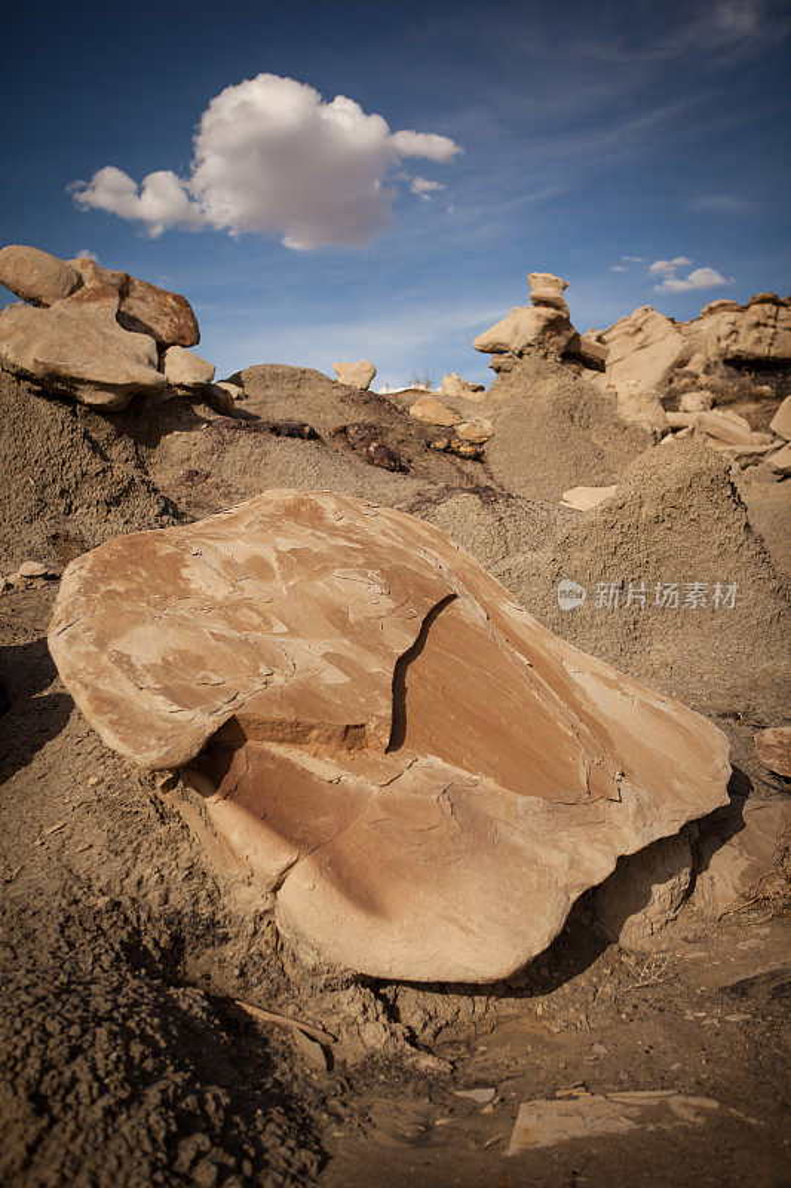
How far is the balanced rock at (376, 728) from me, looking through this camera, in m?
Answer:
1.884 meters
